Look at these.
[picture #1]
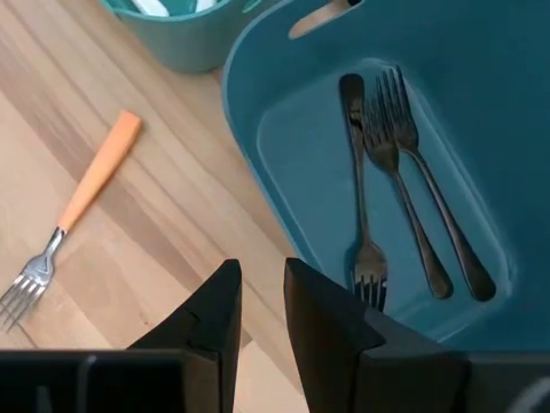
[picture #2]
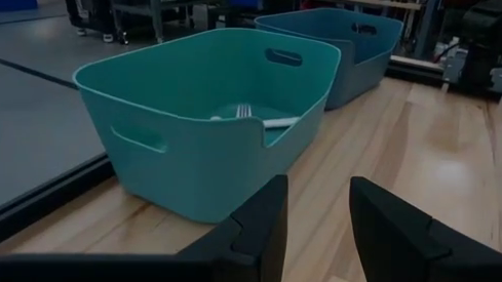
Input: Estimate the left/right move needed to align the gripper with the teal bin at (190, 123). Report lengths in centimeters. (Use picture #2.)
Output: left by 8.3 centimeters
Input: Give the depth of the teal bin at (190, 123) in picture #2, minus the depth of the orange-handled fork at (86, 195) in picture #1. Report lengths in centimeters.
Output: -6.9 centimeters
